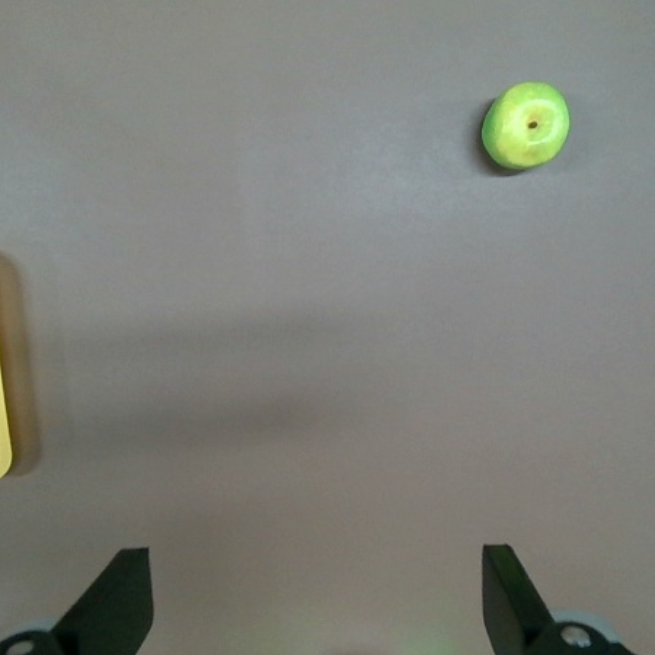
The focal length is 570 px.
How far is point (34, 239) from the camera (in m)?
0.61
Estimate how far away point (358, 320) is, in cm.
63.0
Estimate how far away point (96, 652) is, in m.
0.12
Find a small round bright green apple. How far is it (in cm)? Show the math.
Pixel: (527, 124)
Opposite edges: (498, 97), (555, 154)
Size in pixels = √((555 - 498)² + (154 - 97)²) = 81 px
Actual size ≈ 7.7 cm
Distance from the camera = focal length × actual size / size in pixels = 570 × 7.7 / 81 = 54.2 cm
